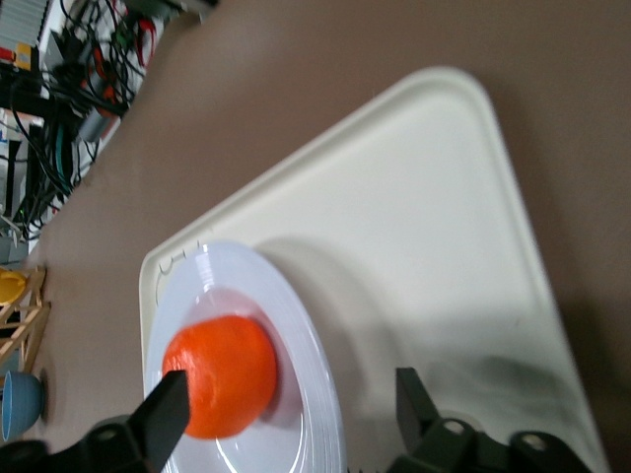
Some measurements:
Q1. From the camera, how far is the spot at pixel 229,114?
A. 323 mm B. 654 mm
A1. A. 323 mm

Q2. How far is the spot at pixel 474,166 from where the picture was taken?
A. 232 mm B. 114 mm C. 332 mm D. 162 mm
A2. D. 162 mm

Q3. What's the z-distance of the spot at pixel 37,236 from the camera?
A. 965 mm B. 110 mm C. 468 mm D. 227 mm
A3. A. 965 mm

